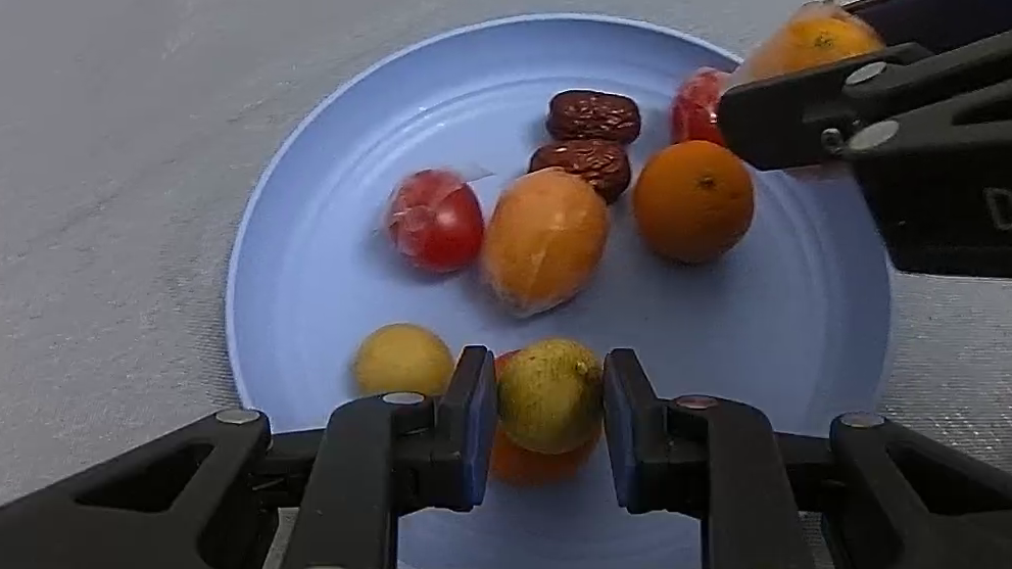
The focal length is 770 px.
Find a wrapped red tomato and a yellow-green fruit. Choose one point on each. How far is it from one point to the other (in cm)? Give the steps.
Wrapped red tomato: at (434, 221), depth ≈ 22.3 cm
Yellow-green fruit: at (548, 391), depth ≈ 14.5 cm
Difference in the image plane ≈ 4.5 cm
Depth difference = 22.3 - 14.5 = 7.8 cm
Total distance = √(difference in the image plane² + depth difference²) = √(4.5² + 7.8²) = 9.0 cm
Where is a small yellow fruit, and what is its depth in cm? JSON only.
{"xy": [403, 364], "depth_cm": 19.8}
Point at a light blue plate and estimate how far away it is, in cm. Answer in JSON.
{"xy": [332, 216], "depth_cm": 24.1}
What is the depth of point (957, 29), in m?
0.147
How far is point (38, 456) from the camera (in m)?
0.196
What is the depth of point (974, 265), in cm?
8.6
